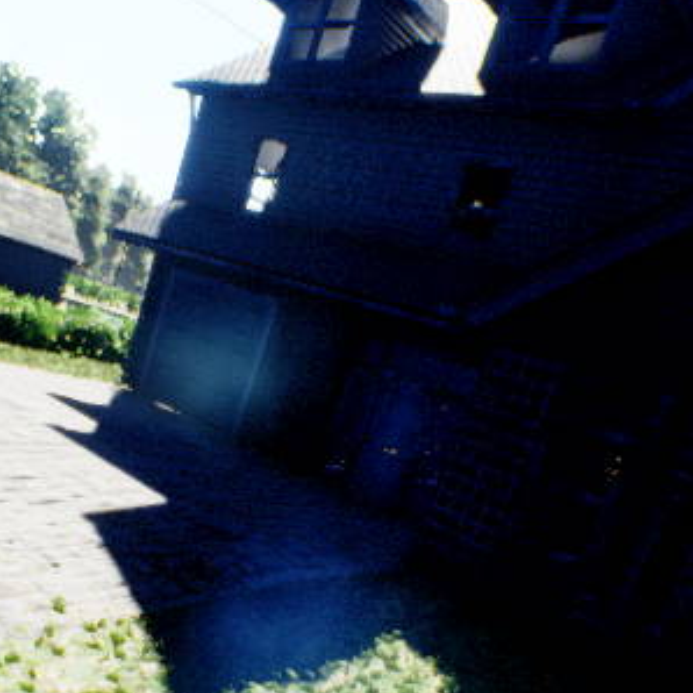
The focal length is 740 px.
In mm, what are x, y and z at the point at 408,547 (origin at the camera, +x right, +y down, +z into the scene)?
(908, 3072, 11079)

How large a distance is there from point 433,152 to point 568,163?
2.42 metres

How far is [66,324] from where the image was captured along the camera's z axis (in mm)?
25604

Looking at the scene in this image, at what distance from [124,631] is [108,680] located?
21.4 inches

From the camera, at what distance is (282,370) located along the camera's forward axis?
15.0 metres

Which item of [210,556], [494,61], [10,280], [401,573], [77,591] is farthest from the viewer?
[10,280]

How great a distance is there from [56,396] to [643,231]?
9989mm

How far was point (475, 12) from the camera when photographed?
1877 centimetres

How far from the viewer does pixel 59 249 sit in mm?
28481

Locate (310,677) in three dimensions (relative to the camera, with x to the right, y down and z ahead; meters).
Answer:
(-0.29, 2.77, 5.83)

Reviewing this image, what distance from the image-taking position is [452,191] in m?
13.6

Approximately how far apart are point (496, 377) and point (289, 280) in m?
4.90

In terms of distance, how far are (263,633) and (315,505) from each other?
5327 millimetres

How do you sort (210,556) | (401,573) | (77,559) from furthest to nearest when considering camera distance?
(401,573) → (210,556) → (77,559)

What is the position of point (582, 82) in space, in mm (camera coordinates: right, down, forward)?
(3487, -3852, 12966)

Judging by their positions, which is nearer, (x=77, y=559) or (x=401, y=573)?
(x=77, y=559)

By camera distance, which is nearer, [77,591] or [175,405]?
[77,591]

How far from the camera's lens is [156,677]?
17.5 feet

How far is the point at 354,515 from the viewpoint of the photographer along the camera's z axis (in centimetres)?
1207

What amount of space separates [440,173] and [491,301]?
5.01m

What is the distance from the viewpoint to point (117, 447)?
1106 centimetres

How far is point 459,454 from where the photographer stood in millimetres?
9763

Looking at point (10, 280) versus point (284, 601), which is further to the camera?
point (10, 280)
